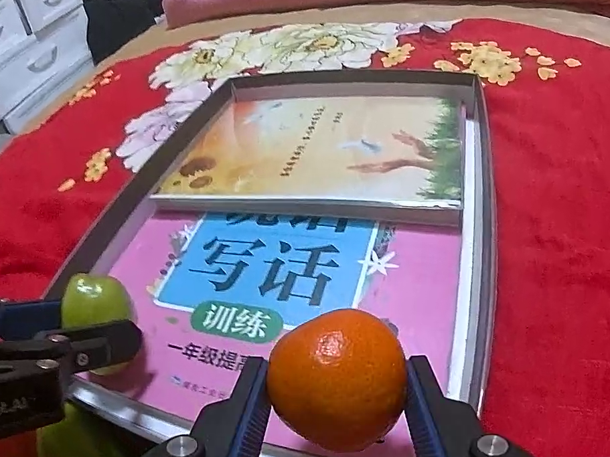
(1) If the small orange at pixel <337, 374> and the green apple at pixel <92, 299> are sorted by x with reverse=True, which ends up last, the green apple at pixel <92, 299> or the small orange at pixel <337, 374>?
Solution: the green apple
(2) If the green apple at pixel <92, 299> were in the middle of the frame, which direction, left or right, would the camera turn to put the small orange at pixel <337, 374> there instead?
Solution: right
